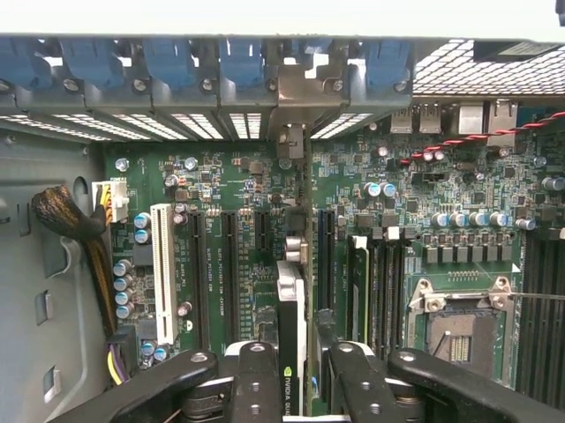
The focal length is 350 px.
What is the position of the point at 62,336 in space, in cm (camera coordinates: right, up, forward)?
(-11.1, -6.1, 17.4)

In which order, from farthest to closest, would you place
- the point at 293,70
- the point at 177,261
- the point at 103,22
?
the point at 177,261 > the point at 293,70 > the point at 103,22

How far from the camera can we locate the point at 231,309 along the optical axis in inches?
8.88

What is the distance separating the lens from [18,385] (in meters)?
0.14

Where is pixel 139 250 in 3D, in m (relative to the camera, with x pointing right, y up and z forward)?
(-0.087, -0.021, 0.213)

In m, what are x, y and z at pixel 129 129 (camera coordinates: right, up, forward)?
(-0.068, 0.039, 0.154)

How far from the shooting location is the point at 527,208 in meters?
0.23

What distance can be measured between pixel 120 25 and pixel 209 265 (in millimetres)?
170

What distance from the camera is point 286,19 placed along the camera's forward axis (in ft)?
0.22

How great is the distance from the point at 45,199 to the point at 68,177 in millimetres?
39

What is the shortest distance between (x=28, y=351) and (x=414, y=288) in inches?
8.49

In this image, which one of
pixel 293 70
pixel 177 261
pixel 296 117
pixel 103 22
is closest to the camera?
pixel 103 22

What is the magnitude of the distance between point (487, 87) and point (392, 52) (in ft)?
0.36

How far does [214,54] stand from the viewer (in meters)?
0.10

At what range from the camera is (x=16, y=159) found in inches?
5.63

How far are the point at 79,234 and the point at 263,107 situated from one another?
10.4 centimetres

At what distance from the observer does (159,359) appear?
0.716 ft

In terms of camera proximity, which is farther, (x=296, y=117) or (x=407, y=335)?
(x=407, y=335)

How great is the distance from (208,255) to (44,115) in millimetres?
125

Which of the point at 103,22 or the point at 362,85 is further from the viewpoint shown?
the point at 362,85

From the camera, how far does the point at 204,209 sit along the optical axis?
0.22 metres

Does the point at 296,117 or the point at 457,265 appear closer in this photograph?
the point at 296,117

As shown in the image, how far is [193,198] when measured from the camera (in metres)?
0.22
